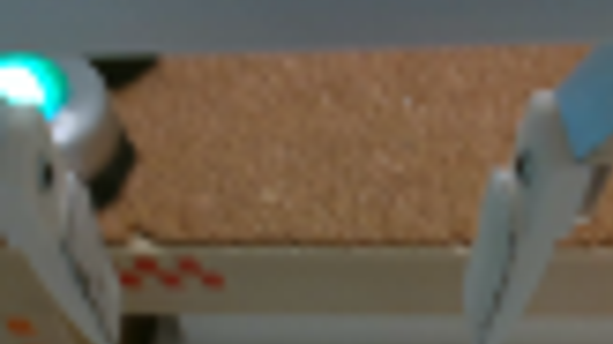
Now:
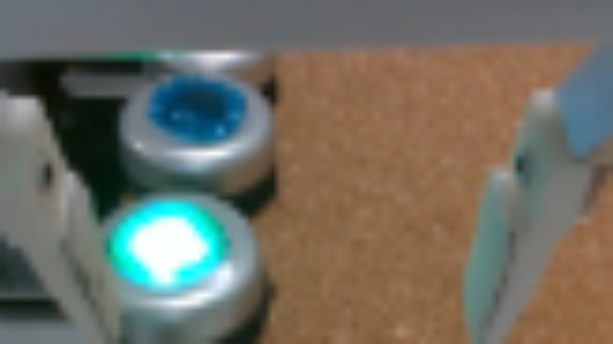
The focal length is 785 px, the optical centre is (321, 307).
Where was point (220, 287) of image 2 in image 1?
[57, 139]
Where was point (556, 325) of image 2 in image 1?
[435, 187]
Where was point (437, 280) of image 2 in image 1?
[315, 145]
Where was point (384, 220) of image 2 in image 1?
[269, 87]
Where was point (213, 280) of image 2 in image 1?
[49, 131]
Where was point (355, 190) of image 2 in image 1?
[242, 59]
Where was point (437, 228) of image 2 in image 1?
[323, 94]
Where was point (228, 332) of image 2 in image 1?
hidden
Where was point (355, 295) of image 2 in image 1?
[225, 160]
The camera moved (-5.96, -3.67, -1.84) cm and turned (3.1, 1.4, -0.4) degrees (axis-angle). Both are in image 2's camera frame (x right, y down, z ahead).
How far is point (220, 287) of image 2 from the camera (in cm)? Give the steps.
In image 1: (57, 139)
Lens distortion: small
With the camera's turn undone = (57, 139) rotated by (-3.1, -1.4, 0.4) degrees = (39, 180)
Shift in x = 39 - 220 = -181 px
Pixels from centre = 39 - 321 = -282 px
Depth = (focal length × move right - pixels from centre × move ahead) / shift = (785 × (-5.96) - (-282) × (-1.84)) / (-181) = (-4678.6 - 518.88) / (-181) = -5197.48 / (-181) = 28.7 cm
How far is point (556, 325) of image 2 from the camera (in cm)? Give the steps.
In image 1: (435, 187)
Lens distortion: small
With the camera's turn undone = (435, 187) rotated by (-3.1, -1.4, 0.4) degrees = (415, 231)
Shift in x = 415 - 556 = -141 px
Pixels from centre = 415 - 321 = 94 px
Depth = (focal length × move right - pixels from centre × move ahead) / shift = (785 × (-5.96) - 94 × (-1.84)) / (-141) = (-4678.6 - (-172.96)) / (-141) = -4505.64 / (-141) = 32.0 cm
